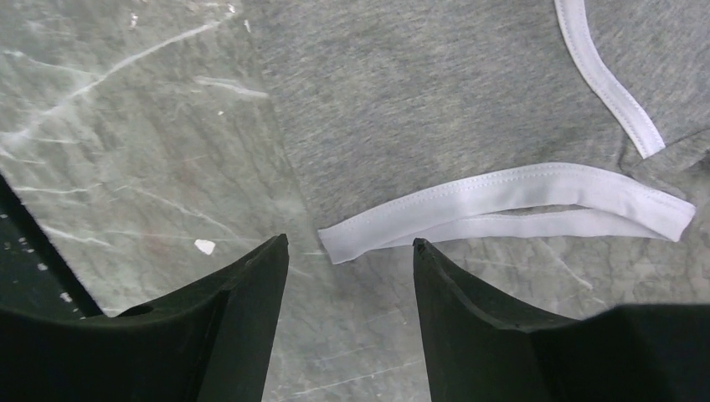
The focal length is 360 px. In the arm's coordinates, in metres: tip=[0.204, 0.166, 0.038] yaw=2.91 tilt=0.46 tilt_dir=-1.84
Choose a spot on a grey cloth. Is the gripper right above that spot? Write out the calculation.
Grey cloth: pixel (419, 100)
Where the gripper would land: (348, 212)
Error right in the image ≈ 0.032 m
Error up in the image ≈ 0.053 m
Image right, in the arm's axes = (cos(yaw), sin(yaw)) = (cos(2.91), sin(2.91)) = (-0.973, 0.230)
Image up, in the arm's axes = (-sin(yaw), cos(yaw)) = (-0.230, -0.973)
Move = error right × image right + error up × image up = 0.032 × (-0.973, 0.230) + 0.053 × (-0.230, -0.973) = (-0.043, -0.044) m
Target = tip + move = (0.204, 0.166) + (-0.043, -0.044) = (0.161, 0.122) m
Distance to move = √((-0.043)² + (-0.044)²) = 0.062 m
Lined up (within 0.02 m)? 0.062 ≥ 0.02, so no
